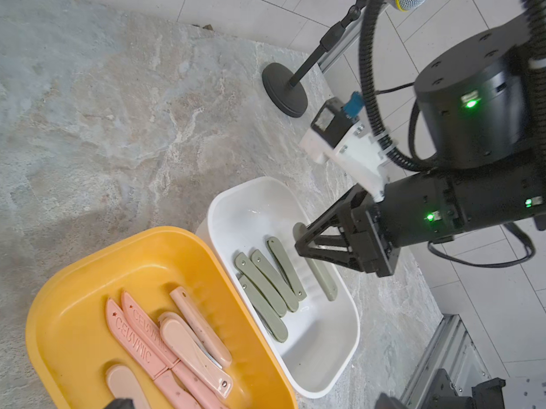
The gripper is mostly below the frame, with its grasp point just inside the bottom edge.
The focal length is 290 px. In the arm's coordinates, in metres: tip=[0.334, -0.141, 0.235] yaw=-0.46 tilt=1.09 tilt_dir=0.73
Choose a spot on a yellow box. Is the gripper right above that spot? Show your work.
Yellow box: at (162, 258)
Going straight down, the gripper lands at: (110, 407)
Error right in the picture ≈ 0.017 m
Error up in the picture ≈ 0.130 m
Picture right, in the arm's axes = (cos(yaw), sin(yaw)) = (cos(-0.46), sin(-0.46)) = (0.896, -0.444)
Picture up, in the arm's axes = (-sin(yaw), cos(yaw)) = (0.444, 0.896)
Move = error right × picture right + error up × picture up = 0.017 × (0.896, -0.444) + 0.130 × (0.444, 0.896) = (0.073, 0.109) m
Goal = tip + move = (0.334, -0.141) + (0.073, 0.109) = (0.407, -0.032) m
Distance to move = √(0.073² + 0.109²) = 0.131 m
Lined up (within 0.02 m)? 0.131 ≥ 0.02, so no
